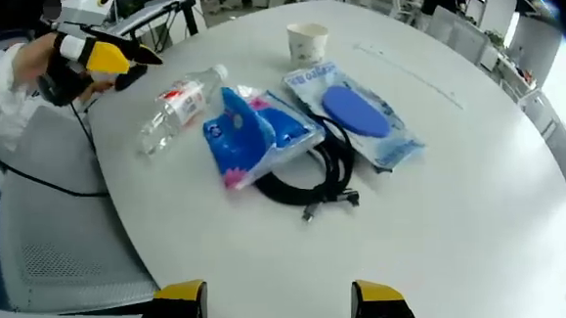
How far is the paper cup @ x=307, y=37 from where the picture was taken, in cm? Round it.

about 25 centimetres

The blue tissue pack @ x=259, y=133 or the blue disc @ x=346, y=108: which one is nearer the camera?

the blue tissue pack

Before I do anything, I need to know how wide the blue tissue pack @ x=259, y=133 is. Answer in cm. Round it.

about 11 centimetres

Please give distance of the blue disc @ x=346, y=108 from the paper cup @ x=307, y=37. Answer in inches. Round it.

about 5 inches

